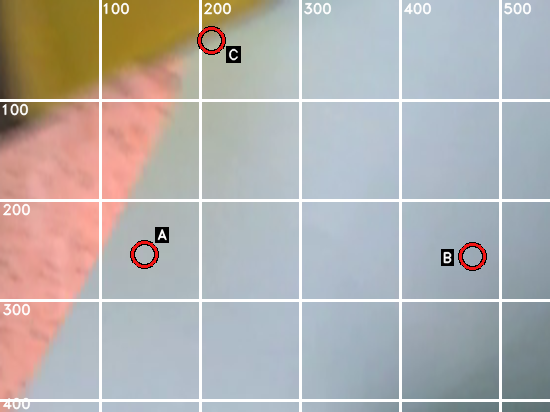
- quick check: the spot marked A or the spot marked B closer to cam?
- The spot marked B.
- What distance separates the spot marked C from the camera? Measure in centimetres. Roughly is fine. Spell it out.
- Twelve centimetres.
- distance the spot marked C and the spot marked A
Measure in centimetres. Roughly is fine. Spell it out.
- Five centimetres.
